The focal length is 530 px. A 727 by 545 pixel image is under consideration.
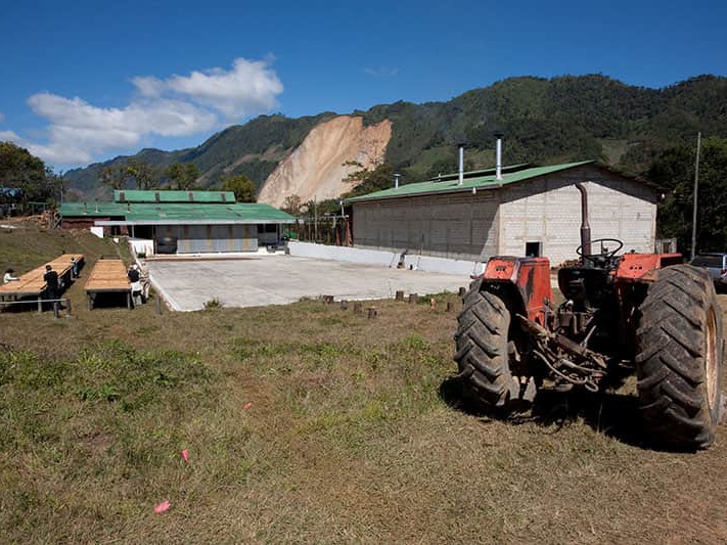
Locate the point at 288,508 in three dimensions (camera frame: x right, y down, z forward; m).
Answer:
(-0.52, 1.65, 3.67)

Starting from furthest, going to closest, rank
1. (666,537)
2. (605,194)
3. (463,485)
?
(605,194)
(463,485)
(666,537)

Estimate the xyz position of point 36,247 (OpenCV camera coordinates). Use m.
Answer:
(-17.91, -1.34, 28.38)

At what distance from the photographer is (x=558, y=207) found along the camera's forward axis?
88.8 feet

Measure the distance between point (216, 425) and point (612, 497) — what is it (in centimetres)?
341

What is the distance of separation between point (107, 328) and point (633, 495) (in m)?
10.3

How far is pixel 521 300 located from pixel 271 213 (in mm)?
41684

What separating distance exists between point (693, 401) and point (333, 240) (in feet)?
141

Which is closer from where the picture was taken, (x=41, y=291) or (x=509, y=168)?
(x=41, y=291)

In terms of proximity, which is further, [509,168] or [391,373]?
[509,168]

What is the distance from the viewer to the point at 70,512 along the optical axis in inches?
137

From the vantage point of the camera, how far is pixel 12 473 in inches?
155

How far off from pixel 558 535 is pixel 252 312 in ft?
34.8

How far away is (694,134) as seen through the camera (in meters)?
73.1

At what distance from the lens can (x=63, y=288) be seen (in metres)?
17.1

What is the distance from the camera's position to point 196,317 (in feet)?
41.0

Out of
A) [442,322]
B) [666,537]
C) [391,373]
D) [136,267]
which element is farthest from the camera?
[136,267]

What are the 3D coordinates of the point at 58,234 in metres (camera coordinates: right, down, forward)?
(-20.18, -2.51, 34.38)

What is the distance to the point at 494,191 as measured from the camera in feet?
84.9

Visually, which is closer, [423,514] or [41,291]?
[423,514]

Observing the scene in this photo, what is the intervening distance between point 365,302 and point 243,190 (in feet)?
203

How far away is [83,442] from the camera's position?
4.58 metres

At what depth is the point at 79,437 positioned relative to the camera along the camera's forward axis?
15.4 ft
